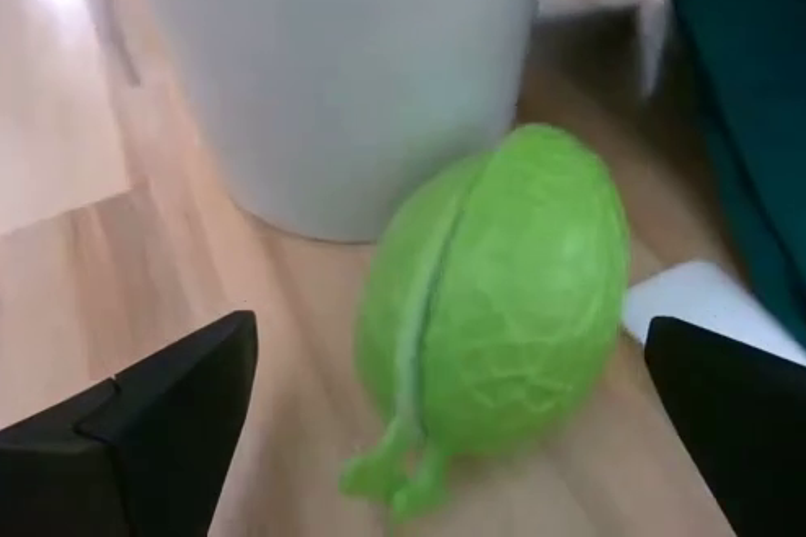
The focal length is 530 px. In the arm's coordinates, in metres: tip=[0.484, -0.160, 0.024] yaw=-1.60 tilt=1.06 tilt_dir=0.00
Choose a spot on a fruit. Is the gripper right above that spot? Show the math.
Fruit: pixel (493, 317)
Spot straight below the gripper: (450, 337)
Gap right in the image: about 0.006 m
Gap up in the image: about -0.008 m, after correcting for the viewing angle (in raw pixels, the point is above the landing spot)
Image right, in the arm's axes = (cos(yaw), sin(yaw)) = (cos(-1.60), sin(-1.60)) = (-0.029, -1.000)
Image up, in the arm's axes = (-sin(yaw), cos(yaw)) = (1.000, -0.029)
Move = gap right * image right + gap up * image up = 0.006 * (-0.029, -1.000) + (-0.008) * (1.000, -0.029) = (-0.008, -0.006) m
Goal = tip + move = (0.484, -0.160) + (-0.008, -0.006) = (0.476, -0.166) m
Distance to move = sqrt((-0.008)^2 + (-0.006)^2) = 0.010 m
Lined up (within 0.02 m)? 0.010 < 0.02, so yes
